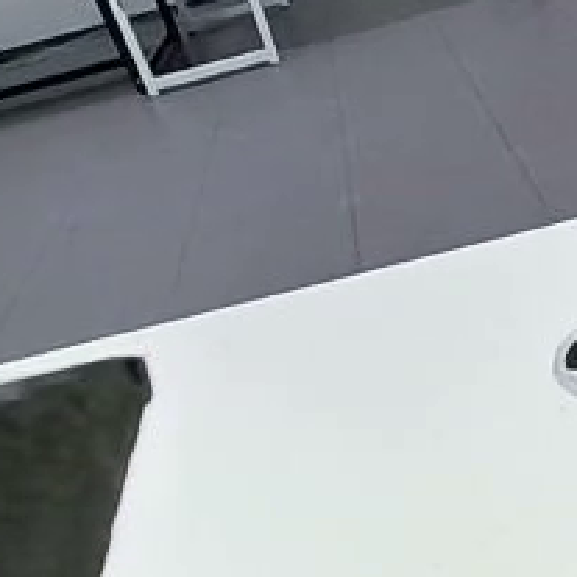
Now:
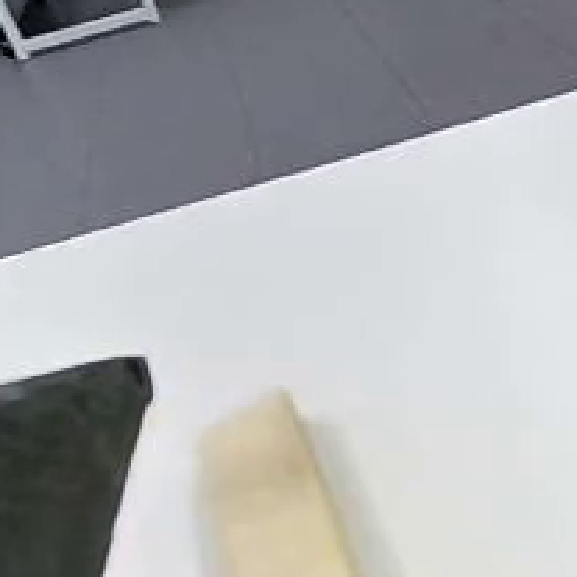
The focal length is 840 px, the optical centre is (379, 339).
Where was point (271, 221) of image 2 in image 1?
[214, 357]
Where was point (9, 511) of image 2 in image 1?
on the gripper
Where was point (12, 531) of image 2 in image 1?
on the gripper
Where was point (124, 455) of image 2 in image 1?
on the gripper
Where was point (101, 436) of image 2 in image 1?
on the gripper
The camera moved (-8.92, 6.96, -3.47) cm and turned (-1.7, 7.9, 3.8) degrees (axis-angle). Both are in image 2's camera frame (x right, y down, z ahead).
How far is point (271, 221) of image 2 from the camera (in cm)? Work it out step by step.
Same point in image 1: (214, 357)
Lens distortion: small
Without the rotation = (214, 357) rotated by (1.7, -7.9, -3.8) degrees = (91, 348)
Shift in x = 91 - 271 = -180 px
Pixels from centre = 91 - 379 = -288 px
Depth = (focal length × move right - pixels from centre × move ahead) / shift = (840 × (-8.92) - (-288) × (-3.47)) / (-180) = (-7492.8 - 999.36) / (-180) = -8492.16 / (-180) = 47.2 cm
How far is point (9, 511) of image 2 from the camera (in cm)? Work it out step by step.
Same point in image 1: it moves with the camera, so can't triangulate
Depth ≈ 7.2 cm
